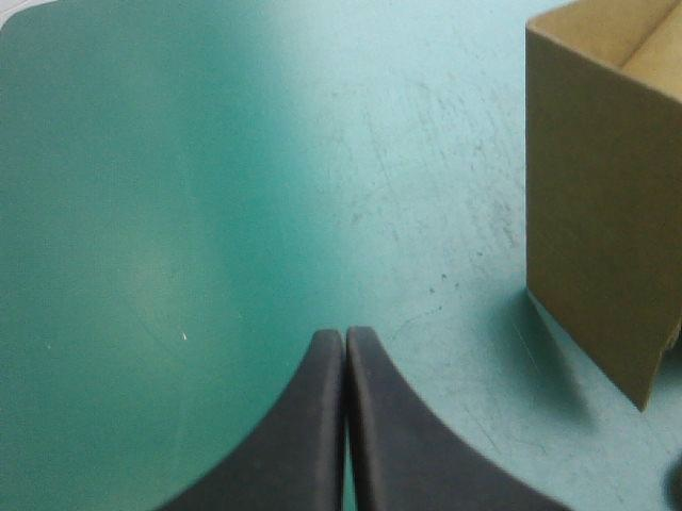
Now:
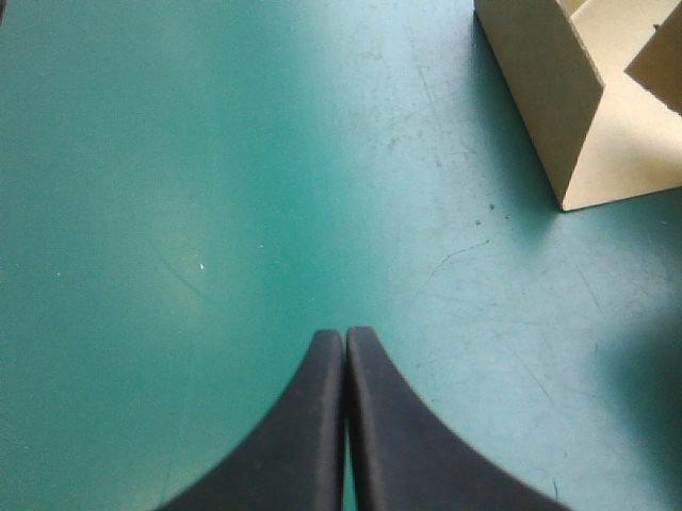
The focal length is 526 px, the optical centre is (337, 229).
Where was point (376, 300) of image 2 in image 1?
hidden
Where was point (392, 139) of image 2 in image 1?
[355, 215]
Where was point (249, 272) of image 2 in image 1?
[228, 340]
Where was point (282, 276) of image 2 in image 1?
[259, 343]
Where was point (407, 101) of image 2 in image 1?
[367, 180]
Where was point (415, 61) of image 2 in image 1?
[373, 144]
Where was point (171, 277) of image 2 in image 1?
[154, 346]
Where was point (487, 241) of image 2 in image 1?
[440, 307]
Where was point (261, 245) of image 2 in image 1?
[238, 314]
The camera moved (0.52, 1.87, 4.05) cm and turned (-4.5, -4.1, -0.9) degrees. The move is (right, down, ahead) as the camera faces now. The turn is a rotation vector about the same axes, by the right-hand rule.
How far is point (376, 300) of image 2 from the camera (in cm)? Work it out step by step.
Same point in image 1: hidden, so can't triangulate
Depth ~ 30.0 cm
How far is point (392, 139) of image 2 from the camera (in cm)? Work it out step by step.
Same point in image 1: (355, 215)
Lens distortion: small
With the camera's turn undone = (355, 215) rotated by (4.5, 4.1, 0.9) degrees = (394, 174)
Parallax in y = 174 - 139 = 35 px
Pixels from centre = 174 - 229 = -55 px
Depth = (focal length * move down - pixels from centre * move ahead) / parallax = (526 * 1.87 - (-55) * 4.05) / 35 = (983.62 - (-222.75)) / 35 = 1206.37 / 35 = 34.5 cm
